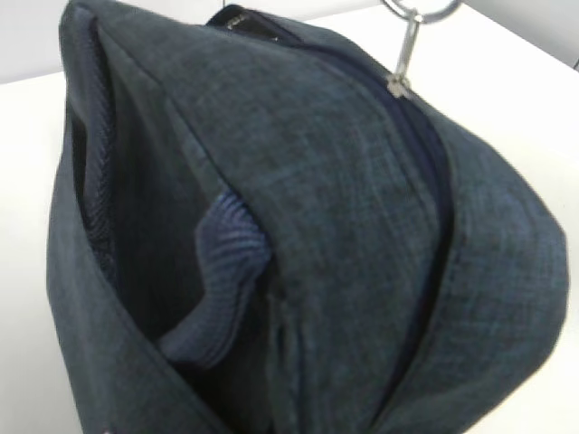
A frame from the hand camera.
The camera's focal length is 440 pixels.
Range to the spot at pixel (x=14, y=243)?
36.5 cm from the camera.
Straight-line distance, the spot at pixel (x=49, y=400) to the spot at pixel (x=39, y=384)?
The distance is about 1.4 cm.
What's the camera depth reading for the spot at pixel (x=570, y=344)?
Roughly 34.0 cm.
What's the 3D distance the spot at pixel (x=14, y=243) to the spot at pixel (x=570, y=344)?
Estimated: 44.3 cm.
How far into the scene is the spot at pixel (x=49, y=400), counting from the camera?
Roughly 29.5 cm.
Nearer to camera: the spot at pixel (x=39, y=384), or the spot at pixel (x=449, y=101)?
Should be the spot at pixel (x=39, y=384).
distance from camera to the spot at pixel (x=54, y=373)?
30.6 cm, roughly.
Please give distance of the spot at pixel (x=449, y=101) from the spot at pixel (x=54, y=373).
Roughly 46.2 cm in a straight line.
